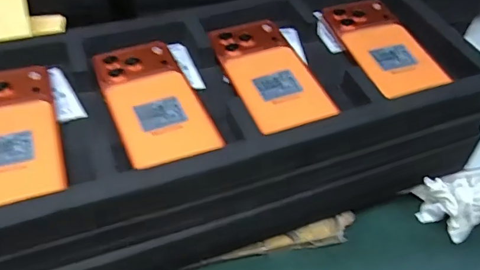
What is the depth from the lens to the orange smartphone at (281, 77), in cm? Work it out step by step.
Edge pixels: (239, 24), (301, 125)
Actual size across the line of sight ~ 11.2 cm
Size in pixels = sqrt((301 - 239)**2 + (125 - 24)**2) = 119 px
Focal length ~ 430 px
Distance = focal length * actual size / size in pixels = 430 * 11.2 / 119 = 40.5 cm
